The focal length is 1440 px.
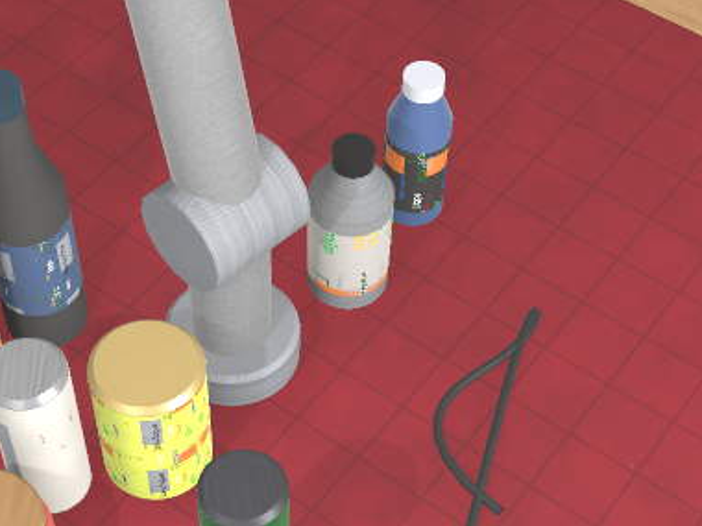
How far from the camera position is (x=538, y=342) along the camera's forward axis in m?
1.05

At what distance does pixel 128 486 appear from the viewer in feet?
3.10

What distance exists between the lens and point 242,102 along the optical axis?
33.36 inches

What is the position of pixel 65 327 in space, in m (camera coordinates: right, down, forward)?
(-0.203, 0.046, 1.021)

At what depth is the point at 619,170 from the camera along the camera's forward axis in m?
1.16

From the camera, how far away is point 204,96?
823mm

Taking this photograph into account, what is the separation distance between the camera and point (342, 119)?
1187 mm

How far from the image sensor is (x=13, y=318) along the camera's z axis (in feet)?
3.31

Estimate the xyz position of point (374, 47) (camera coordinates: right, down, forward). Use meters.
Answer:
(0.020, -0.185, 1.242)

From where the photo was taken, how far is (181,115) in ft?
2.73

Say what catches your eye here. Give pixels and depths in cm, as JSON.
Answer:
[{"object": "can", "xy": [37, 419], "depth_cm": 85.6}]
